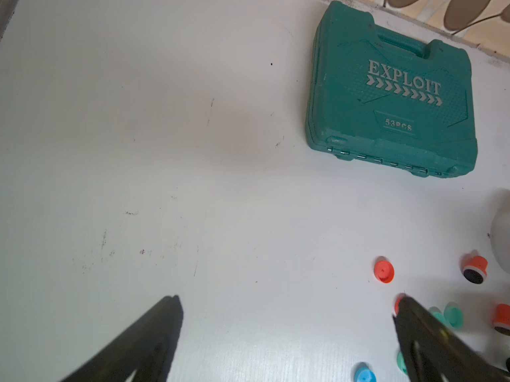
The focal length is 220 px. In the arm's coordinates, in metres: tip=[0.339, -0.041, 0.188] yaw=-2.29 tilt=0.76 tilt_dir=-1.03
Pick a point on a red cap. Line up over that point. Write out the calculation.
Red cap: pixel (505, 326)
Spot straight below the gripper: (246, 266)
Error right in the picture ≈ 0.364 m
Error up in the picture ≈ -0.085 m
Picture right, in the arm's axes = (cos(yaw), sin(yaw)) = (cos(-2.29), sin(-2.29)) = (-0.659, -0.752)
Picture up, in the arm's axes = (-sin(yaw), cos(yaw)) = (0.752, -0.659)
Move = error right × picture right + error up × picture up = 0.364 × (-0.659, -0.752) + (-0.085) × (0.752, -0.659) = (-0.304, -0.218) m
Goal = tip + move = (0.339, -0.041) + (-0.304, -0.218) = (0.035, -0.259) m
Length of the move = √((-0.304)² + (-0.218)²) = 0.374 m
Lined up already (within 0.02 m)? 0.374 ≥ 0.02, so no
